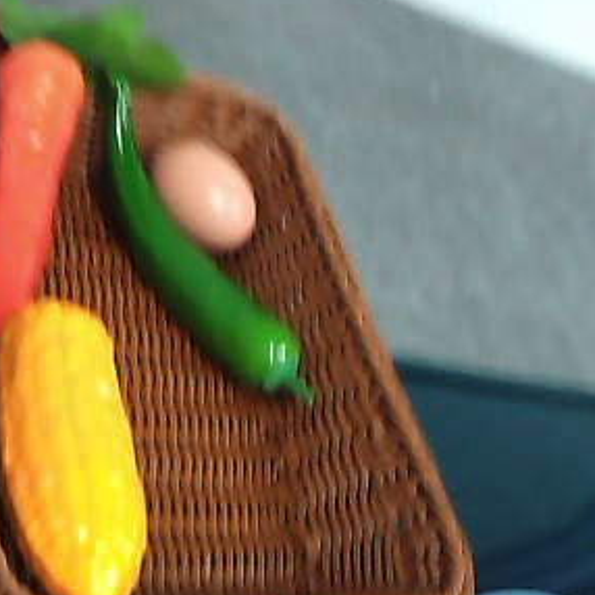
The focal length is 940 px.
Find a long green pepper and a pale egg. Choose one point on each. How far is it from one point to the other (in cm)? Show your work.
Long green pepper: at (186, 269), depth ≈ 42.1 cm
Pale egg: at (202, 194), depth ≈ 44.3 cm
Difference in the image plane ≈ 4.0 cm
Depth difference = 44.3 - 42.1 = 2.2 cm
Straight-line distance = sqrt(difference in the image plane^2 + depth difference^2) = sqrt(4.0^2 + 2.2^2) = 4.6 cm
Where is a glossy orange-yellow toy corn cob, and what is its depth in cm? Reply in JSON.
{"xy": [67, 452], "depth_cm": 29.2}
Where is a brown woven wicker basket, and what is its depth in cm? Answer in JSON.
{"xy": [381, 485], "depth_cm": 39.0}
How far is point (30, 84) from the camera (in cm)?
38.9
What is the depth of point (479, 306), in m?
0.591
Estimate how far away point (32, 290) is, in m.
0.370
